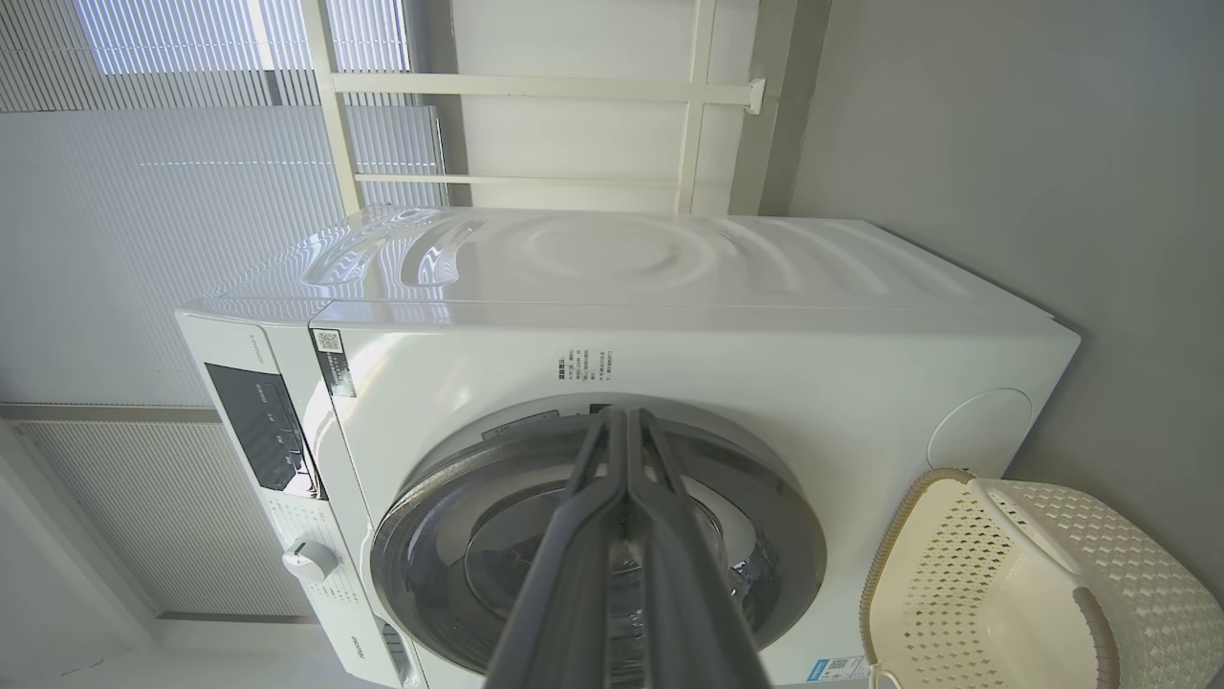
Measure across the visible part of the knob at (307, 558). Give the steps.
Actual size ≈ 5.0 cm
Edge pixels: (291, 544), (328, 575)
Apparent size = √((328 − 291)² + (575 − 544)²) = 48 px
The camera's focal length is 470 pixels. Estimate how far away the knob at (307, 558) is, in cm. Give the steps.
Distance from the camera = focal length × actual size ÷ apparent size = 470 × 5.0 ÷ 48 = 49.0 cm
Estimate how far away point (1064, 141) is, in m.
0.449
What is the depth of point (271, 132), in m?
1.122
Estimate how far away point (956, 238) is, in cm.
59.9
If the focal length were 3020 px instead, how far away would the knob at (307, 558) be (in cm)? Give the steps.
Distance from the camera = focal length × actual size ÷ apparent size = 3020 × 5.0 ÷ 48 = 314.6 cm
